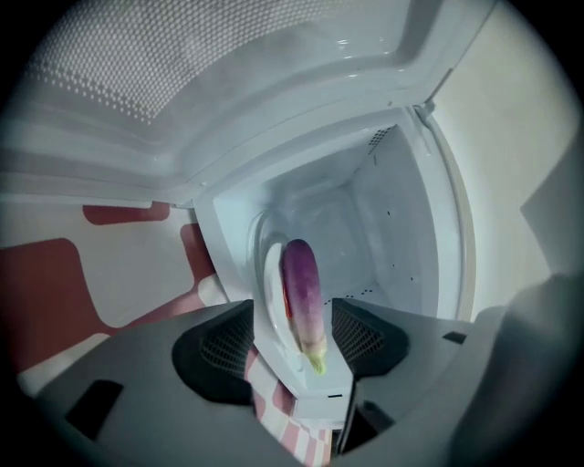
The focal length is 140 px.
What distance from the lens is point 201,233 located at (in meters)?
0.13

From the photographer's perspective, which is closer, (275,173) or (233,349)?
(233,349)

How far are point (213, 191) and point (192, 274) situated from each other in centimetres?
7.6

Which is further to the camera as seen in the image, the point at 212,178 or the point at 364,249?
the point at 364,249

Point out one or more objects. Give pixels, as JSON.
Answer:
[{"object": "open microwave", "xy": [402, 227]}, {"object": "eggplant", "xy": [303, 297]}, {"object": "white turntable plate", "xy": [270, 291]}]

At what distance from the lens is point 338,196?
32.2cm

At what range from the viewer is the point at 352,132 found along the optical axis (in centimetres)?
9.1

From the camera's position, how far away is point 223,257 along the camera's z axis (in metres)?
0.11

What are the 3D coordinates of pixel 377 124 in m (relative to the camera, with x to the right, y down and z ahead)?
(0.068, -0.087, 0.084)

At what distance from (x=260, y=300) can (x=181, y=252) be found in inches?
3.45

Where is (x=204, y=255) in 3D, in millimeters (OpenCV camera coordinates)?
(-90, 25, 126)

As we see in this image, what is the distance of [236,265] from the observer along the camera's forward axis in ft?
0.38

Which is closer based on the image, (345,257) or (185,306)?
(185,306)

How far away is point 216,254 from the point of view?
0.370 ft

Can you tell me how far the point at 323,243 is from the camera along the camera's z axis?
335mm

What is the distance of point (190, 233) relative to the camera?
0.12m

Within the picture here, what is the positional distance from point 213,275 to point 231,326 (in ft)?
0.27
